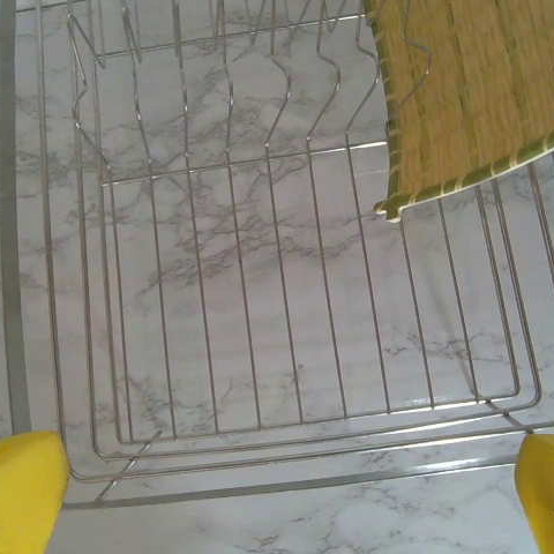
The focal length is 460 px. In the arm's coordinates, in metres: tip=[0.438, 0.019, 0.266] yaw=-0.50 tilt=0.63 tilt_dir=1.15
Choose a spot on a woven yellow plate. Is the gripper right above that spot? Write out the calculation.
Woven yellow plate: at (528, 74)
Where the gripper would land: (310, 394)
Error right in the image: about 0.116 m
Error up in the image: about 0.171 m
Image right, in the arm's axes = (cos(yaw), sin(yaw)) = (cos(-0.50), sin(-0.50)) = (0.878, -0.479)
Image up, in the arm's axes = (-sin(yaw), cos(yaw)) = (0.479, 0.878)
Move = error right * image right + error up * image up = 0.116 * (0.878, -0.479) + 0.171 * (0.479, 0.878) = (0.184, 0.095) m
New position = tip + move = (0.438, 0.019) + (0.184, 0.095) = (0.622, 0.114) m
Distance to move = sqrt(0.184^2 + 0.095^2) = 0.207 m
Lined up (within 0.02 m)? 0.207 >= 0.02, so no
